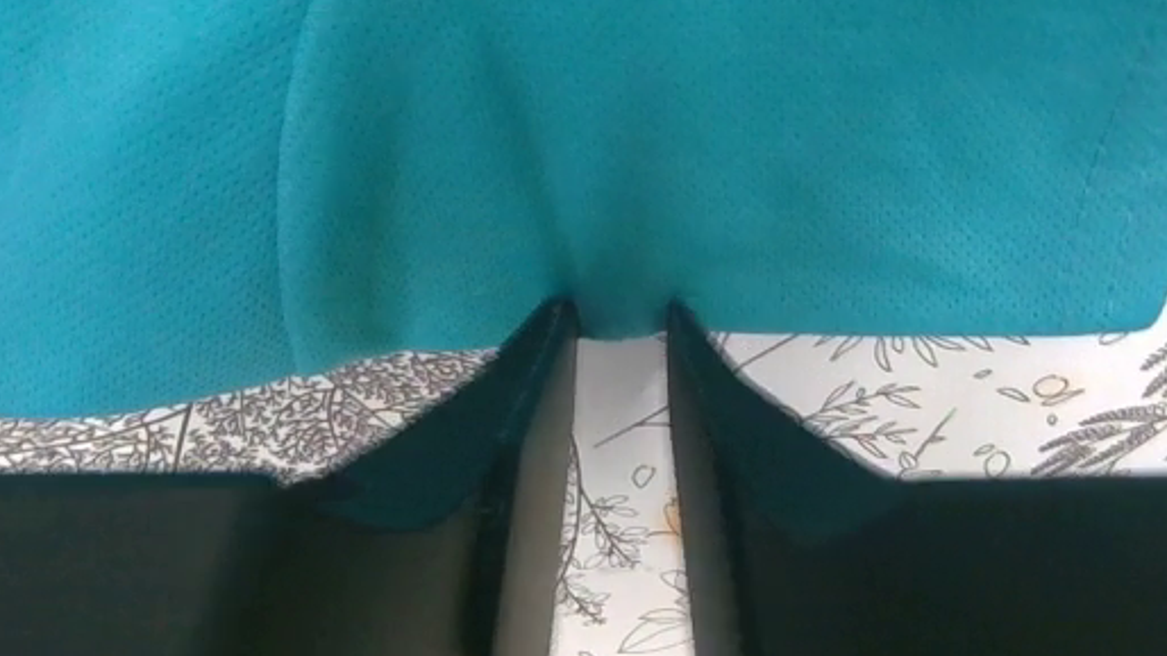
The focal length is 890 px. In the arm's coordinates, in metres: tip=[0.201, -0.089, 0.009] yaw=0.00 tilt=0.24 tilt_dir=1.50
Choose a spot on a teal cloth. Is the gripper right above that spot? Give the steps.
Teal cloth: at (375, 5)
Where the gripper would land: (614, 320)
Error right in the image ≈ -0.030 m
Error up in the image ≈ 0.058 m
Image right, in the arm's axes = (cos(yaw), sin(yaw)) = (cos(0.00), sin(0.00)) = (1.000, 0.000)
Image up, in the arm's axes = (-sin(yaw), cos(yaw)) = (0.000, 1.000)
Move = error right × image right + error up × image up = -0.030 × (1.000, 0.000) + 0.058 × (0.000, 1.000) = (-0.030, 0.058) m
Target = tip + move = (0.201, -0.089) + (-0.030, 0.058) = (0.171, -0.031) m
Distance to move = √((-0.030)² + 0.058²) = 0.065 m
Lined up (within 0.02 m)? 0.065 ≥ 0.02, so no
